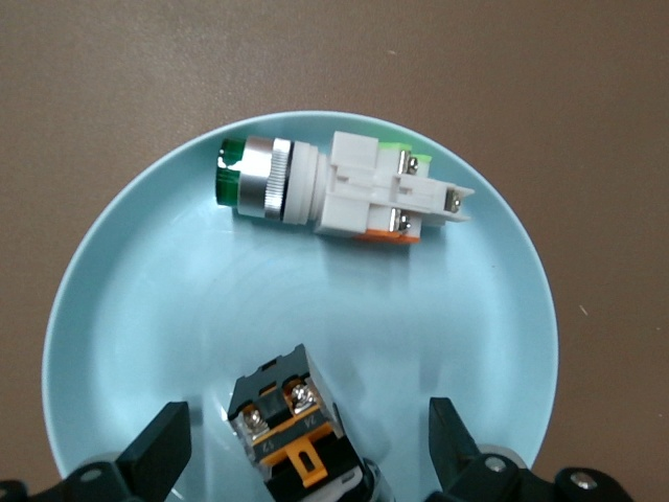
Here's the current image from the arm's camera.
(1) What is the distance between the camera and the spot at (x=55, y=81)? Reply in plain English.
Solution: The camera is 14.6 cm from the spot at (x=55, y=81).
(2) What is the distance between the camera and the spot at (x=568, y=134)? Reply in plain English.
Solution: Close to 17.6 cm.
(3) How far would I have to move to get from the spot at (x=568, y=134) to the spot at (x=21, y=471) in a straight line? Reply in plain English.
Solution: I get 25.7 cm.
